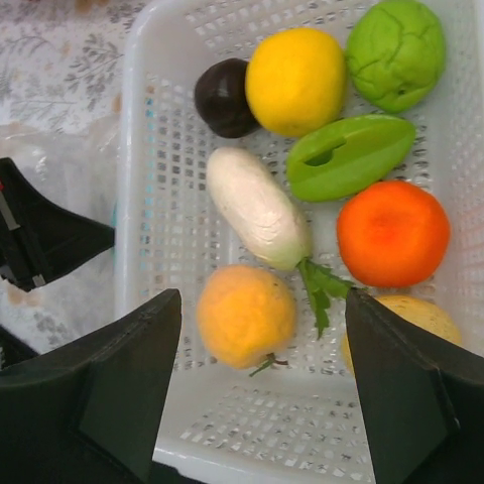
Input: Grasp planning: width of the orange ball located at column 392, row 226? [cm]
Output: I'd estimate 7.1 centimeters.
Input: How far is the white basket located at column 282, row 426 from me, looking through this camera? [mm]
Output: 282 millimeters.
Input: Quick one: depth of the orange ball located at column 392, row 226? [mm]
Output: It's 252 millimeters away.
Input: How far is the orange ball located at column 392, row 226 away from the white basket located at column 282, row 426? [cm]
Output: About 16.0 centimeters.
